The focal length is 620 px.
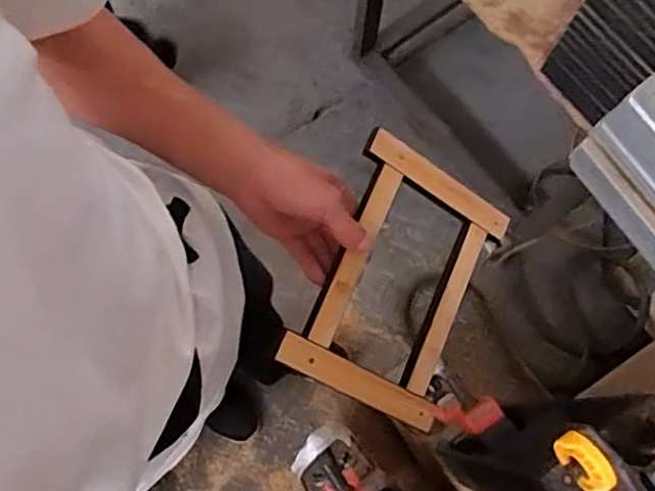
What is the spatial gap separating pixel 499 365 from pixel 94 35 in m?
1.299

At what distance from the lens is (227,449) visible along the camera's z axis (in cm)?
144.1

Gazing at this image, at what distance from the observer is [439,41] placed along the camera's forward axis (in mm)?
1854

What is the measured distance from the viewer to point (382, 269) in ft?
5.217

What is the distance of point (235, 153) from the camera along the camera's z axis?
512 millimetres

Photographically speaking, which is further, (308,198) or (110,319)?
(308,198)

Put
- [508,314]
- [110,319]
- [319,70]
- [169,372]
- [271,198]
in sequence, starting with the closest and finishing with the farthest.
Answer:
[110,319], [169,372], [271,198], [508,314], [319,70]

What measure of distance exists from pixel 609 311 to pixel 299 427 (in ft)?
2.698

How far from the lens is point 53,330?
0.935 feet

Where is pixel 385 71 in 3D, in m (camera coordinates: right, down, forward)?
(0.154, -0.467, 1.678)

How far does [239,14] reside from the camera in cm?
192.8

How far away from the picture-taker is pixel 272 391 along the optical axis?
1496 millimetres

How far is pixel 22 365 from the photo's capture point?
258mm

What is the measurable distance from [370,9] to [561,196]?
0.710m

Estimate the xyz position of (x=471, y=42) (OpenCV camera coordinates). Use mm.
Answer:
(420, -595, 1846)

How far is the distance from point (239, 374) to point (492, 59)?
1145 millimetres

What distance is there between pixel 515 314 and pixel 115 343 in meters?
1.343

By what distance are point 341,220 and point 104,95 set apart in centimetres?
22.0

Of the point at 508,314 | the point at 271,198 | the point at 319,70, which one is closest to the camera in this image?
the point at 271,198

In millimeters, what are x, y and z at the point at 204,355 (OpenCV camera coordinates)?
(-100, 89, 502)

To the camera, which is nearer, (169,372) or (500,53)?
(169,372)

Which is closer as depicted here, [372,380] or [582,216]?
[372,380]

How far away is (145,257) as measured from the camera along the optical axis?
408 millimetres
